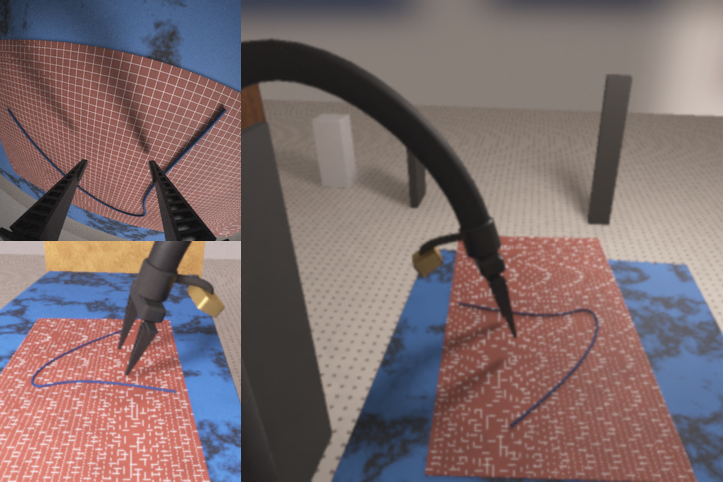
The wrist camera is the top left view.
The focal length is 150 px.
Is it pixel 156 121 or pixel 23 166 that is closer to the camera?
pixel 156 121

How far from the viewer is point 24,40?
13.0cm

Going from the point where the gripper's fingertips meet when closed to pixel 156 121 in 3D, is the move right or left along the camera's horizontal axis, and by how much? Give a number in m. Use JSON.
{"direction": "right", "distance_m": 0.037}

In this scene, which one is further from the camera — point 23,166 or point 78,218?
point 78,218

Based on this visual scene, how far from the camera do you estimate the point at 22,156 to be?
251mm

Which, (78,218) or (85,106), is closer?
(85,106)

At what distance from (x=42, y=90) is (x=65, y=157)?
102 mm

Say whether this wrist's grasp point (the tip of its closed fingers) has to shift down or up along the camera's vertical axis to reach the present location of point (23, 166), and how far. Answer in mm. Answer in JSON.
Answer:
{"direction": "down", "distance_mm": 56}

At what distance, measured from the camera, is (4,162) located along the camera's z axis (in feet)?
1.038

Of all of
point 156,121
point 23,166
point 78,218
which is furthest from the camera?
point 78,218

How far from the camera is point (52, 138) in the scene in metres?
0.193

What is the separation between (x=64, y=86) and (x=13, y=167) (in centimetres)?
30.2

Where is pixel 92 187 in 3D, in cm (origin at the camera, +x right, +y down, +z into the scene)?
(-4.5, 10.8, 22.8)

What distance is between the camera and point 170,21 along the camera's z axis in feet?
0.308

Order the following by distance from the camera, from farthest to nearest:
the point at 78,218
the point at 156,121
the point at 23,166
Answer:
the point at 78,218, the point at 23,166, the point at 156,121

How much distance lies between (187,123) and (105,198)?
7.52 inches

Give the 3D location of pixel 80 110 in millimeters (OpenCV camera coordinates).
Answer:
(-41, -10, 156)

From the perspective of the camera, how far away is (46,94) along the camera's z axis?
158 mm

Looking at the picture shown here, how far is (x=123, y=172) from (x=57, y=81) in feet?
0.443

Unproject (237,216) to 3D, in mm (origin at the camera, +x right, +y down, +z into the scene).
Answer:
(228, 192, 193)

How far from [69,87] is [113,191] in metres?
0.165

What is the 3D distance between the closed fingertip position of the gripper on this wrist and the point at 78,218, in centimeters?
31.9

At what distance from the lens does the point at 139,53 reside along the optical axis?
0.113 m

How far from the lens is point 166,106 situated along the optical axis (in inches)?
5.08

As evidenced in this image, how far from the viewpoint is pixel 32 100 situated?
16.8 cm

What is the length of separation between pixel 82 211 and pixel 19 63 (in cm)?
32.5

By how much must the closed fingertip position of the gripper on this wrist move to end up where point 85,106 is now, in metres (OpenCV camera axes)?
(-0.033, -0.059, -0.006)
